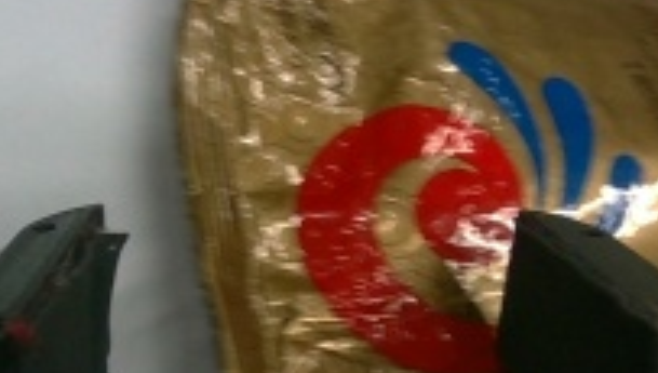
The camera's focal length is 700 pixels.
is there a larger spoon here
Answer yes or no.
No.
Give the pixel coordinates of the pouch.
(559, 173)
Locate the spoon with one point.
Not visible.
